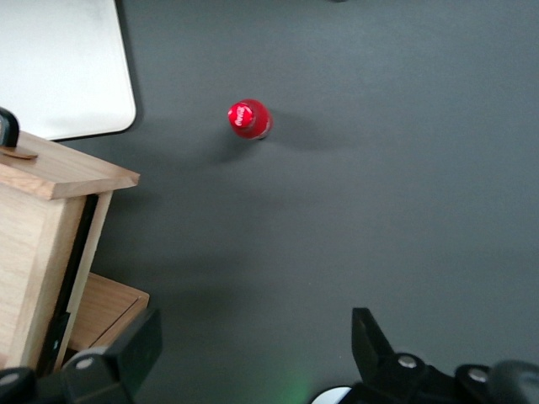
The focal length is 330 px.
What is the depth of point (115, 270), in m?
0.58
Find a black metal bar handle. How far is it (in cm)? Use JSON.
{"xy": [8, 121], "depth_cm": 28.0}
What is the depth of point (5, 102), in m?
0.53
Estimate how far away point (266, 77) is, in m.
0.52
